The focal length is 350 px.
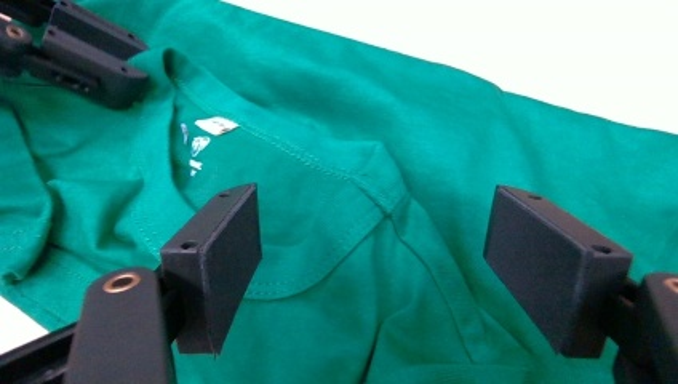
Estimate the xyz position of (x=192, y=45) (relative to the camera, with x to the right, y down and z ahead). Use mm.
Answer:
(-74, -74, 175)

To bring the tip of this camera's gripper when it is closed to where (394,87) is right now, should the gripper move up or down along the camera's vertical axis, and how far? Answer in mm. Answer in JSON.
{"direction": "up", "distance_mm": 52}

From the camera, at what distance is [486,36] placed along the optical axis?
7.62 inches

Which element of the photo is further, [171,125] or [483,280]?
[171,125]

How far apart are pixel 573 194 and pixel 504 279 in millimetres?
58

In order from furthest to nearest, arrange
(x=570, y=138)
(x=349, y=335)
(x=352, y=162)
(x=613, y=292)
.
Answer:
(x=570, y=138) → (x=352, y=162) → (x=349, y=335) → (x=613, y=292)

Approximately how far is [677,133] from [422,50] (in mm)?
117

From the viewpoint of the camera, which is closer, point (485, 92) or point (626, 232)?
point (626, 232)

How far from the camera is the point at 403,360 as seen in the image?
0.288ft

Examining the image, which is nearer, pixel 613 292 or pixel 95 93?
pixel 613 292

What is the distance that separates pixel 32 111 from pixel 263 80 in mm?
116

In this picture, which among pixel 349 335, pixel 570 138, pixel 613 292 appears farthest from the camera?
pixel 570 138

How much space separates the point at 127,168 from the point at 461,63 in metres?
0.168

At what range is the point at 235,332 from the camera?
9.6 centimetres

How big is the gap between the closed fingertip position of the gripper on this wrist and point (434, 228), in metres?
0.022

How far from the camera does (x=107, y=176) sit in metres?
0.141

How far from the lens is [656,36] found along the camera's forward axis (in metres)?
0.184

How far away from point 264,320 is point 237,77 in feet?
0.379

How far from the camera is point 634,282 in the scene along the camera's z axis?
6.3 centimetres

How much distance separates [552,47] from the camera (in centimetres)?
18.5

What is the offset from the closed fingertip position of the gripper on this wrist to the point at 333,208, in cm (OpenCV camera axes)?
(-1.0, -0.1, -0.4)

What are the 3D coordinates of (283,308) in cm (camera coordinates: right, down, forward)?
(-1.5, 3.2, 9.6)

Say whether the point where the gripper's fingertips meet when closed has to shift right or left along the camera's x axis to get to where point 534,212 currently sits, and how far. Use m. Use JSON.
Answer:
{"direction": "right", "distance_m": 0.035}

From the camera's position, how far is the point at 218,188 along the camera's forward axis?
0.123 meters

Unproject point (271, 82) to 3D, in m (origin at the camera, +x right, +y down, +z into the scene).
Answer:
(-0.031, -0.050, 0.158)

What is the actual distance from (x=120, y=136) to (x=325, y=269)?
116 millimetres

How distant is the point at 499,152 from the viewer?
0.124 m
